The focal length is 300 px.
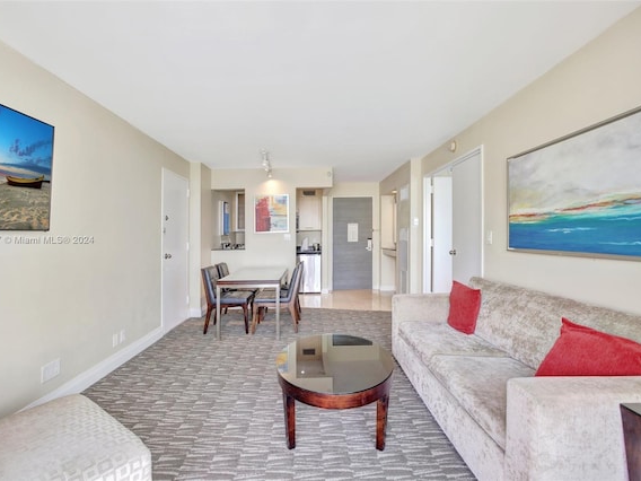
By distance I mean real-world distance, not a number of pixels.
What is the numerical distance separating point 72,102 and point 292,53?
5.70ft

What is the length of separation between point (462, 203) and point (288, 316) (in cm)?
278

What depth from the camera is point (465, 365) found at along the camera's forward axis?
1797 millimetres

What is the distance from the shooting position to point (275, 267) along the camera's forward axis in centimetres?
490

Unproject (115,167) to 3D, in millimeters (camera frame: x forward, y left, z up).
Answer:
(2684, 1892, 670)

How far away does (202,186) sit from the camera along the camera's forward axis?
4516mm

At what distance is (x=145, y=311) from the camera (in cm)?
317

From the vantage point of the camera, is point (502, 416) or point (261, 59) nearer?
point (502, 416)

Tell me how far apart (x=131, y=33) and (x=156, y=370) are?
2.57 metres

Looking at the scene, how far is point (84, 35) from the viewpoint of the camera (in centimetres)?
162

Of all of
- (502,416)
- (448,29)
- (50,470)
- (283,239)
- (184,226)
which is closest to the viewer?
(50,470)

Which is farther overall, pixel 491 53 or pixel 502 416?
pixel 491 53

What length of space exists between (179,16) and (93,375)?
2.65 metres

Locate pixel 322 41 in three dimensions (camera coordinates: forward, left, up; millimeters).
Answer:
(1720, -6, 1147)

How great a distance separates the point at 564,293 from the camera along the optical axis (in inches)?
79.0

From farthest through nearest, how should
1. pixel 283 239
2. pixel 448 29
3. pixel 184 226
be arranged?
1. pixel 283 239
2. pixel 184 226
3. pixel 448 29

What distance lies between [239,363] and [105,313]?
4.14 ft

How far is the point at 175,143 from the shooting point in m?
3.55

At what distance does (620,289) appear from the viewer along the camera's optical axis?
167 centimetres

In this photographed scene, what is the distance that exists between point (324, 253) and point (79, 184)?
4.60 metres

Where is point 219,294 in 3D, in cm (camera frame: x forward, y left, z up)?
(345, 119, -63)

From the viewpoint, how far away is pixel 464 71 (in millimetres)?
2088

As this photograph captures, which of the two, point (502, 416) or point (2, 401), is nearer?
point (502, 416)
